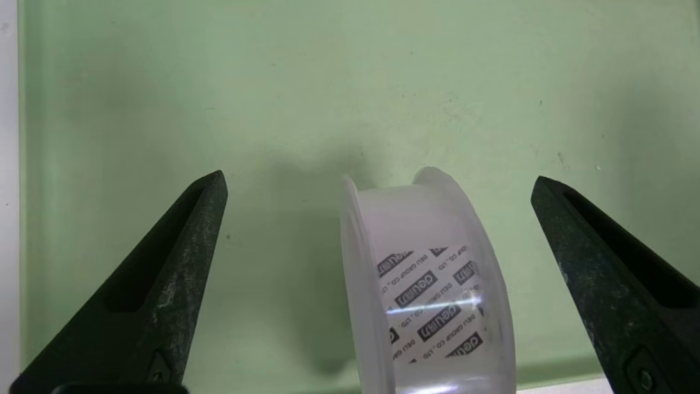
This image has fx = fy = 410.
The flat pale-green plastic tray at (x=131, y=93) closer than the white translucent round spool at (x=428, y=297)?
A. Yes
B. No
B
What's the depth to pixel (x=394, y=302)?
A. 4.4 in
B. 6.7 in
A
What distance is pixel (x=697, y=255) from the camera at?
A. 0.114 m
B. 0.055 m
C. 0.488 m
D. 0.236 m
D
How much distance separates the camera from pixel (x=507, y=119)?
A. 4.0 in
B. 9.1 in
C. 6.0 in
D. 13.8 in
B
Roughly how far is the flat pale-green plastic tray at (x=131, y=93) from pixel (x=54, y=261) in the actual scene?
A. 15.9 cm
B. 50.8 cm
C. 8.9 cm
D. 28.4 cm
C
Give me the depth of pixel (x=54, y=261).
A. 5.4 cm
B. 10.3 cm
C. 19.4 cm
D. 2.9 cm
C
